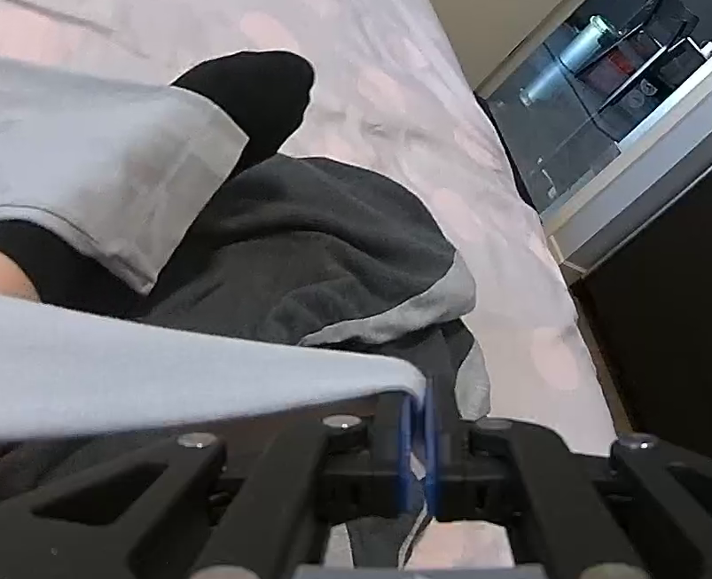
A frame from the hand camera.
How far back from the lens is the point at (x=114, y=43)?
~48.5 centimetres.

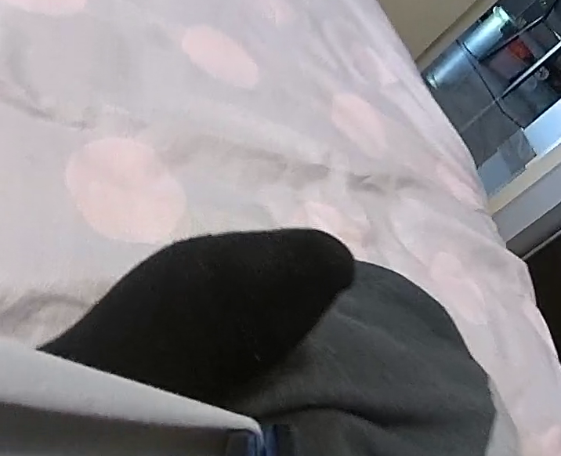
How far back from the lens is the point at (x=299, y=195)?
~39.2 centimetres.

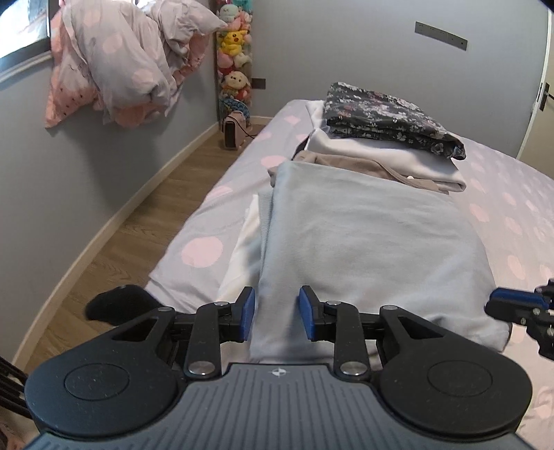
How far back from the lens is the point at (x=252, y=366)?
~6.3 centimetres.

